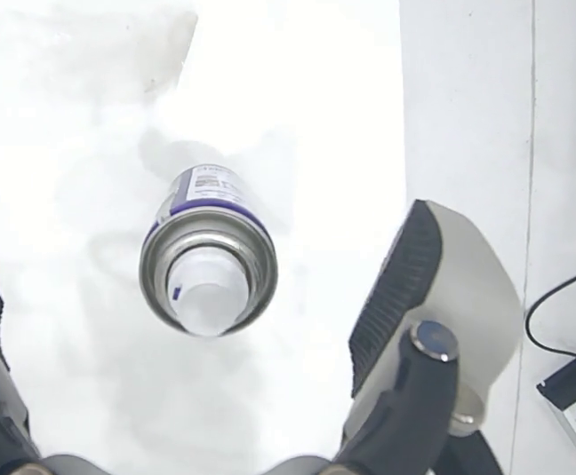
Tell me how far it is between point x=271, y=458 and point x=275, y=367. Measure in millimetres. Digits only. 64
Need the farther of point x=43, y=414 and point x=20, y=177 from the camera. point x=43, y=414
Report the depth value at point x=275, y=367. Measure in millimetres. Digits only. 261
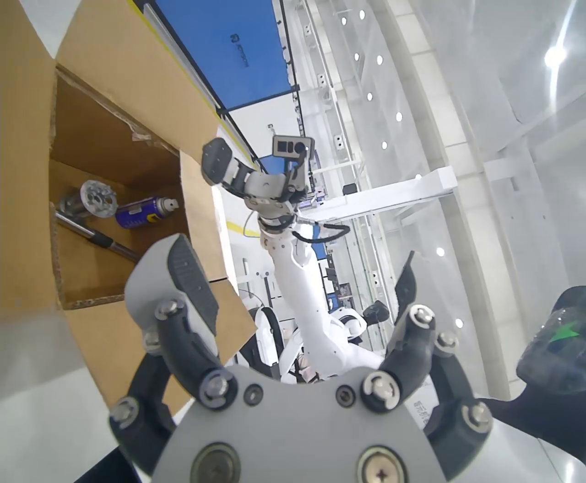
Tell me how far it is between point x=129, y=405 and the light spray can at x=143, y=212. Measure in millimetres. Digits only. 403
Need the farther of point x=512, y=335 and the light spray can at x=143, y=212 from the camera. point x=512, y=335
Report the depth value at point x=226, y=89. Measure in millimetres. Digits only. 2548
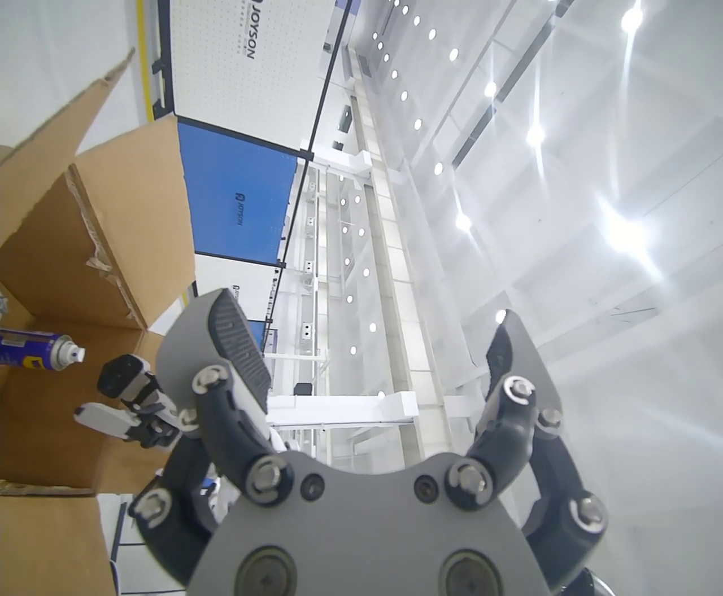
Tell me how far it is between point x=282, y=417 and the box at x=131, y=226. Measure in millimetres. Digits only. 6164
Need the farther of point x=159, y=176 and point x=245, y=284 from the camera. point x=245, y=284
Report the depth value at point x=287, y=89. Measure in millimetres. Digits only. 1843
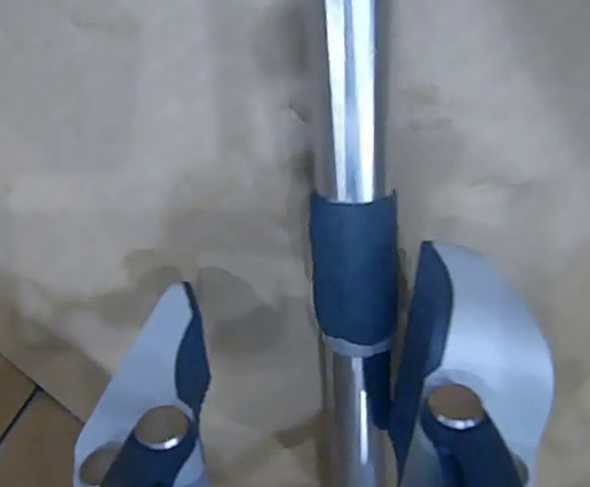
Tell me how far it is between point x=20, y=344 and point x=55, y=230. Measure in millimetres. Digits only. 35
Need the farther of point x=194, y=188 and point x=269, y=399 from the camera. point x=269, y=399
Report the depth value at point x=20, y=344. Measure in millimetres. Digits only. 147
